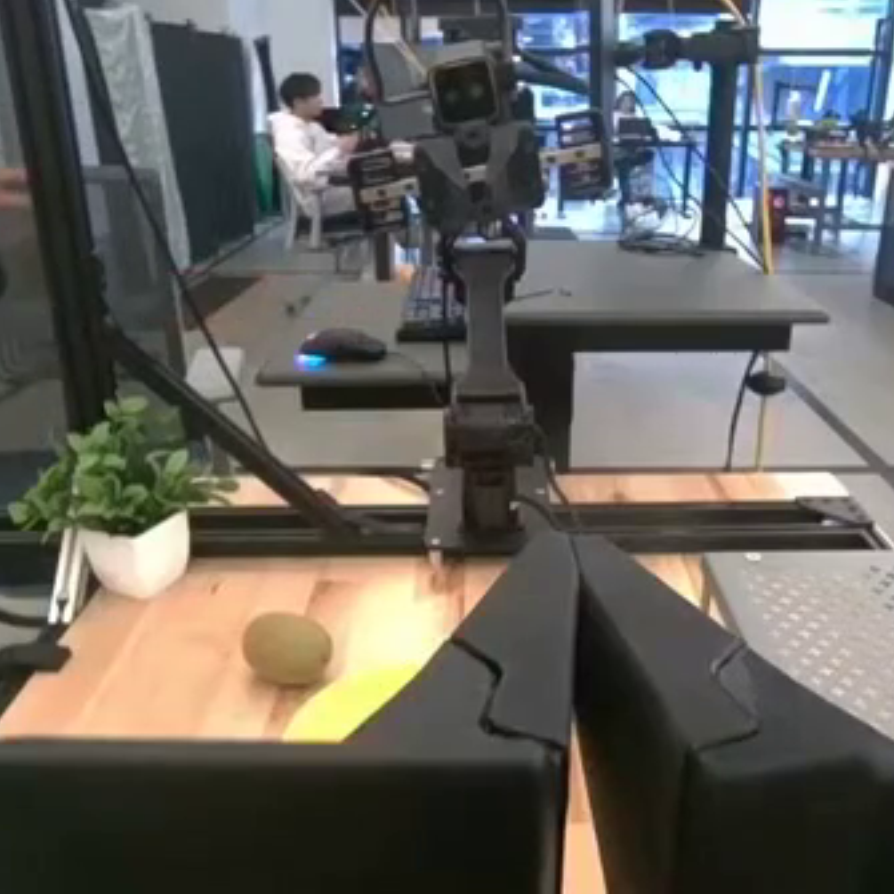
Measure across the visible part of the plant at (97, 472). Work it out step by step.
Real size ≈ 10.0 cm
Edges: (68, 439), (147, 529)
Apparent size = √((147 - 68)² + (529 - 439)²) = 120 px
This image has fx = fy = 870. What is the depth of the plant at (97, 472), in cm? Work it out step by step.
Depth = focal length · real size / apparent size = 870 · 10.0 / 120 = 72.5 cm
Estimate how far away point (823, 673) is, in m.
0.435
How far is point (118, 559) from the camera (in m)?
0.756
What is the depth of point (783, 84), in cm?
553.2
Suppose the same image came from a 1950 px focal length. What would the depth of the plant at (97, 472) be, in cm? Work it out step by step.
Depth = focal length · real size / apparent size = 1950 · 10.0 / 120 = 162.5 cm
